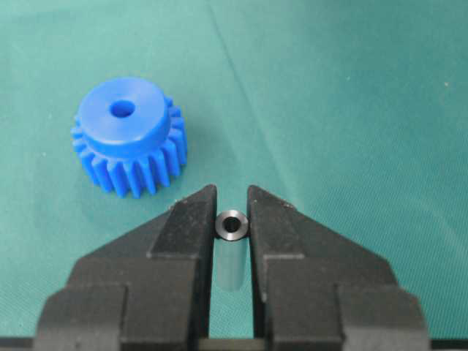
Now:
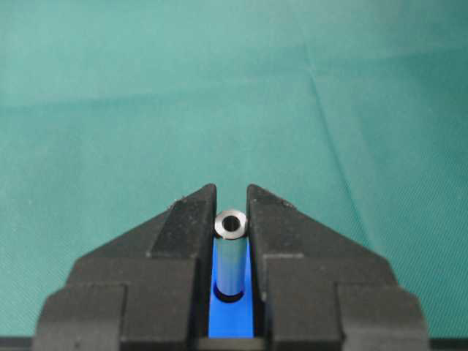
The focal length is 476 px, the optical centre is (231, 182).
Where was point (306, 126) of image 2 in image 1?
[198, 20]
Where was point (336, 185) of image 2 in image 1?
[222, 59]
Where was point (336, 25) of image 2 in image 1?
out of view
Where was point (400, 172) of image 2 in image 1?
[274, 46]
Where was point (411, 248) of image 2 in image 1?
[280, 96]
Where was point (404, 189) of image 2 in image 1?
[277, 57]
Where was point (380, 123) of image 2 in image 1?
[259, 13]
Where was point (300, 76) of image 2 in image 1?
out of view
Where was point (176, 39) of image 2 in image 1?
out of view
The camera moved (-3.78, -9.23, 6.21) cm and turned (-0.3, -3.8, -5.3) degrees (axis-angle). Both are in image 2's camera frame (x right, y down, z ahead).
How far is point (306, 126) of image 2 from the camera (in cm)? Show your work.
Same point in image 1: (198, 20)
Lens distortion: small
Without the rotation = (198, 20) rotated by (0.3, 3.8, 5.3) degrees = (245, 17)
Parallax in y = 17 − 126 = -109 px
Pixels from centre = 17 − 182 = -165 px
Depth = (focal length × move down − pixels from centre × move ahead) ÷ parallax = (476 × (-9.23) − (-165) × 6.21) ÷ (-109) = (-4393.48 − (-1024.65)) ÷ (-109) = -3368.83 ÷ (-109) = 30.9 cm
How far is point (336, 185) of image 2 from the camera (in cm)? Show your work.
Same point in image 1: (222, 59)
Lens distortion: small
Without the rotation = (222, 59) rotated by (0.3, 3.8, 5.3) degrees = (265, 57)
Parallax in y = 57 − 185 = -128 px
Pixels from centre = 57 − 182 = -125 px
Depth = (focal length × move down − pixels from centre × move ahead) ÷ parallax = (476 × (-9.23) − (-125) × 6.21) ÷ (-128) = (-4393.48 − (-776.25)) ÷ (-128) = -3617.23 ÷ (-128) = 28.3 cm
